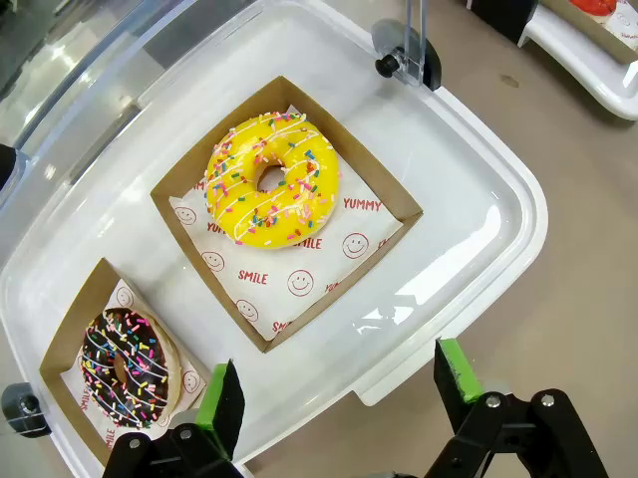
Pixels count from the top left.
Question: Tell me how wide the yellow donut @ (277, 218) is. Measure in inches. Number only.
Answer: 3.4

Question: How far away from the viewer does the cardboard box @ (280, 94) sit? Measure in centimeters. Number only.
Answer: 24.6

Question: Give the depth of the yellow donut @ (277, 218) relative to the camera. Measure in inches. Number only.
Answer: 8.6

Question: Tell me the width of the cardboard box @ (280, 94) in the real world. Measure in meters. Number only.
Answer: 0.135

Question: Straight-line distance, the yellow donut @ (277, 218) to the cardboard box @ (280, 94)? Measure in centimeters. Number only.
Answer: 9.7

